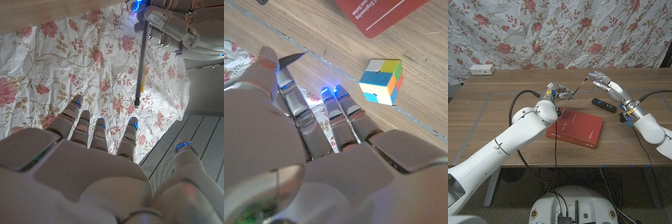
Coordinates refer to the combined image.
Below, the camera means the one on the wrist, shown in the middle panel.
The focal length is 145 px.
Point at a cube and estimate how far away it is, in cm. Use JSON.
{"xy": [381, 81], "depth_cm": 22.3}
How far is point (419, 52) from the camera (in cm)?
19.6
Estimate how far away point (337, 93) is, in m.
0.169
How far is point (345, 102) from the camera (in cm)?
15.2
